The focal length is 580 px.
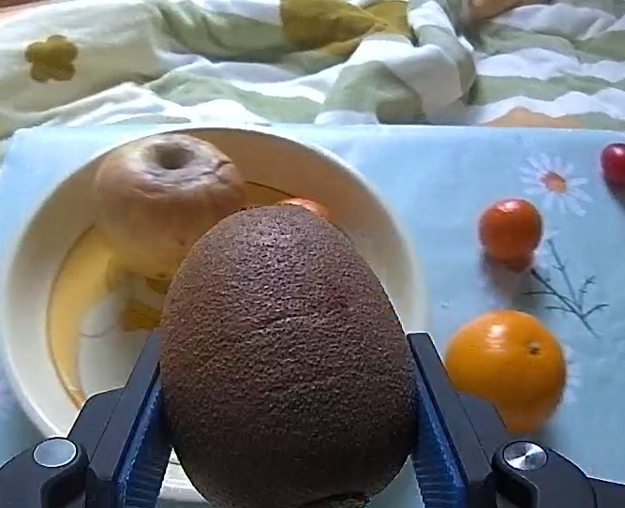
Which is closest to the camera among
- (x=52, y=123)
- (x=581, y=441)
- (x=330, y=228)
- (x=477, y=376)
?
(x=330, y=228)

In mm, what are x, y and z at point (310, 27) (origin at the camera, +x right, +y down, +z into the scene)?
(-1, -289, 702)

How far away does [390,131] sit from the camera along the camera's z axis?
0.382m

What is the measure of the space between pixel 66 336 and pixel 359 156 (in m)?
0.208

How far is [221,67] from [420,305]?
516 mm

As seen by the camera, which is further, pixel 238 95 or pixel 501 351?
pixel 238 95

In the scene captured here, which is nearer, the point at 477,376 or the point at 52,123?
the point at 477,376

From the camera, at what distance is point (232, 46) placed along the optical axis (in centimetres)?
69.8

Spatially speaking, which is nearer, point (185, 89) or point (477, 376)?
point (477, 376)

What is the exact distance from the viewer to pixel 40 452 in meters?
0.078

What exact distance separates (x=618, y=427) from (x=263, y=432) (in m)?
0.254

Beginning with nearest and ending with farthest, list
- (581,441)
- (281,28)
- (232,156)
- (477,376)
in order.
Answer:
(477,376)
(581,441)
(232,156)
(281,28)

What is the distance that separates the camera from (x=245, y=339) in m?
0.096

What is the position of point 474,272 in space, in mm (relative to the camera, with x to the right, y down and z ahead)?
(91, 11, 318)

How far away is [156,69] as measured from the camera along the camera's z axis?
666mm

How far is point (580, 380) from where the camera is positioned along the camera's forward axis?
28.3 cm

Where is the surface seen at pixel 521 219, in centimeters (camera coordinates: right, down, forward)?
(11.5, -1.7, 30.3)

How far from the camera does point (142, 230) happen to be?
0.240 meters

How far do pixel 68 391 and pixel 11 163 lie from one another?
169 mm

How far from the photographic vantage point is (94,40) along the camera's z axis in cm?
64.0

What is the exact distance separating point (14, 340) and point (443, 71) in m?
0.535

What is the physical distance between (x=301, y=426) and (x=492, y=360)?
0.166 meters

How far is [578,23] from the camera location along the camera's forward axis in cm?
85.4
